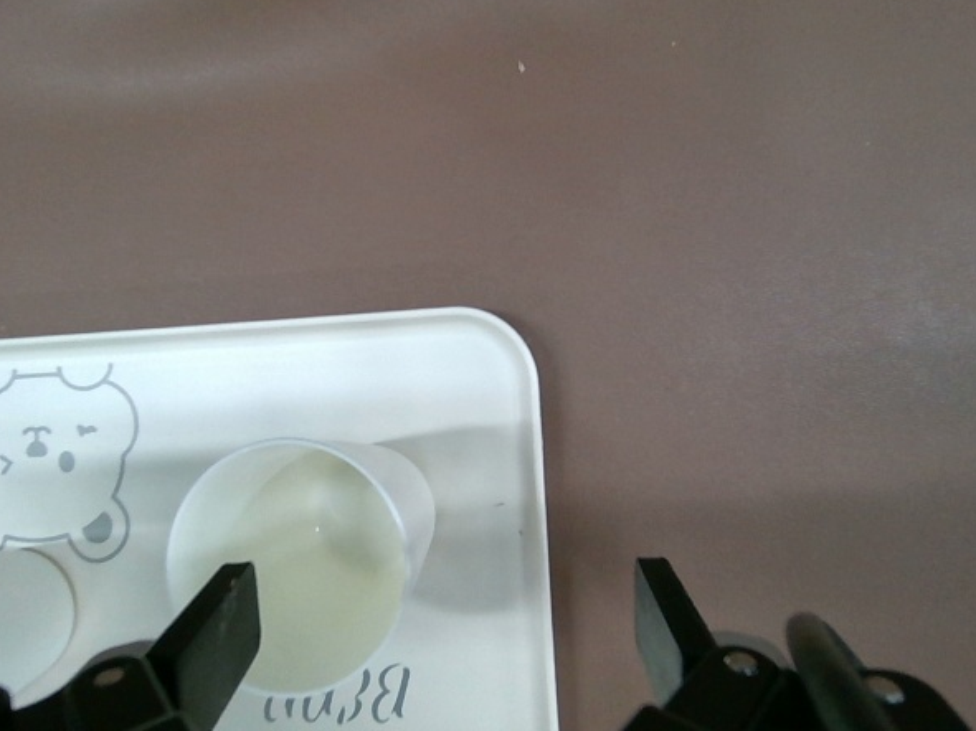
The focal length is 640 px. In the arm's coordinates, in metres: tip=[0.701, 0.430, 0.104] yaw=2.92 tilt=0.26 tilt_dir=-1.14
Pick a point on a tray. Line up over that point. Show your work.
Tray: at (147, 405)
Where the gripper would land: (497, 505)
Offset right in the picture ≈ -0.155 m
Offset up in the picture ≈ 0.042 m
Picture right, in the arm's axes = (cos(yaw), sin(yaw)) = (cos(2.92), sin(2.92)) = (-0.976, 0.220)
Picture up, in the arm's axes = (-sin(yaw), cos(yaw)) = (-0.220, -0.976)
Move = offset right * picture right + offset up * picture up = -0.155 * (-0.976, 0.220) + 0.042 * (-0.220, -0.976) = (0.142, -0.075) m
Goal = tip + move = (0.701, 0.430) + (0.142, -0.075) = (0.843, 0.355) m
Length of the move = sqrt(0.142^2 + (-0.075)^2) = 0.161 m
Lined up to begin with (within 0.02 m)? 0.161 >= 0.02, so no
